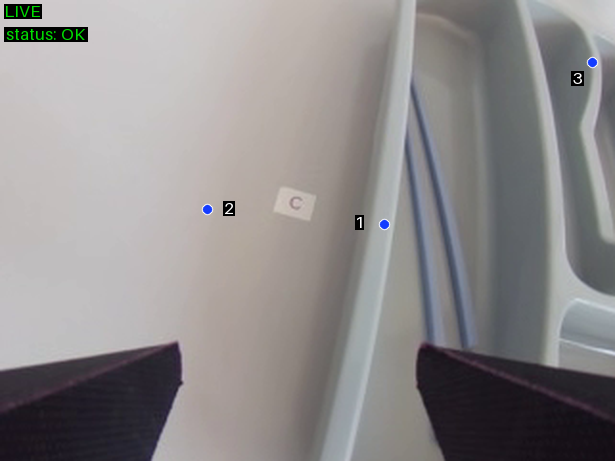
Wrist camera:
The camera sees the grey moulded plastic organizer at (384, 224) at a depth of 6.3 inches.
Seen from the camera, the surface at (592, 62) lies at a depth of 9.7 inches.
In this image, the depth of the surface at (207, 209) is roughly 7.9 inches.
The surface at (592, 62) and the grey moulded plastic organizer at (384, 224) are 9.0 inches apart.
